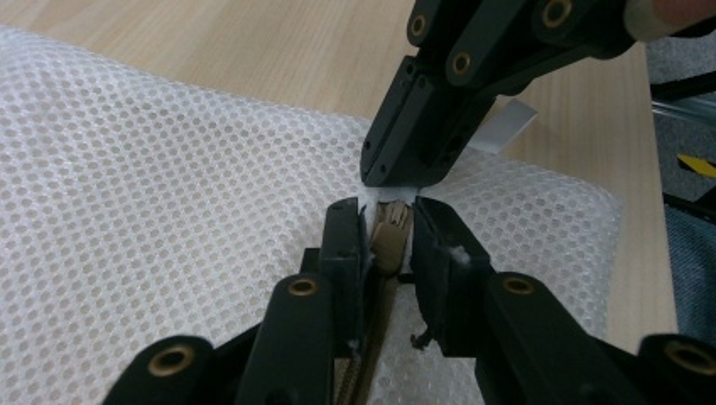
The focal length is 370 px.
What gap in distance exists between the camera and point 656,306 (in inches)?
4.48

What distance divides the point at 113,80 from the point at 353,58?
0.093m

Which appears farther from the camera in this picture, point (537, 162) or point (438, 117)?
point (537, 162)

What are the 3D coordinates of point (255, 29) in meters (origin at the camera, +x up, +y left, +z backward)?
(0.077, 0.045, -0.162)

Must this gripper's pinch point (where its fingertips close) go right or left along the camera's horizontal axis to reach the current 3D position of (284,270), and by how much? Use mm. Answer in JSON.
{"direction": "left", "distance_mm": 32}

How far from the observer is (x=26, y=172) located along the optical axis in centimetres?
11.5

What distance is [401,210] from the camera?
0.322 ft

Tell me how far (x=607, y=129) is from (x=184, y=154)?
0.533 ft

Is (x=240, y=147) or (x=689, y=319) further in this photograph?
(x=689, y=319)

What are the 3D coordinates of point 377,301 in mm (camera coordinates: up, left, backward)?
(-24, -5, -90)

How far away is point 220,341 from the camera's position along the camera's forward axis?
9.1 centimetres

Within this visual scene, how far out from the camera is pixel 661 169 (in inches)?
40.18

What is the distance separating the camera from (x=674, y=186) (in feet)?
3.270

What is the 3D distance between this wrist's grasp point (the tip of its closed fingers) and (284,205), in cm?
3.4

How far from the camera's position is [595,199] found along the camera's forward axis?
0.368 feet

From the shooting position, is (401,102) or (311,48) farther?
(311,48)

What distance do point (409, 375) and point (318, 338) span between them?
52 millimetres

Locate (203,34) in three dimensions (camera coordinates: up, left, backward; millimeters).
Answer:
(73, 66, -158)

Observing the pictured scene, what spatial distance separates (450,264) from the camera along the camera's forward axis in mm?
70

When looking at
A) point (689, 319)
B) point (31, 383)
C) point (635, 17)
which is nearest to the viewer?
point (635, 17)

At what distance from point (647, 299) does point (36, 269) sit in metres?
0.185

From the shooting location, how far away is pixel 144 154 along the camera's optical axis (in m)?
0.123

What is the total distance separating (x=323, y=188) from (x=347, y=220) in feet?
0.121

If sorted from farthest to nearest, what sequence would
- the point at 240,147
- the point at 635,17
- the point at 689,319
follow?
the point at 689,319
the point at 240,147
the point at 635,17

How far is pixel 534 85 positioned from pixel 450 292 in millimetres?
124

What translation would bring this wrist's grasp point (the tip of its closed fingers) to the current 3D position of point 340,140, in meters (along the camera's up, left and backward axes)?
(0.028, 0.016, -0.014)

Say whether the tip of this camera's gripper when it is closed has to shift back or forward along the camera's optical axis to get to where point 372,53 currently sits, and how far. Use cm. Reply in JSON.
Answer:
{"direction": "forward", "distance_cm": 4.7}
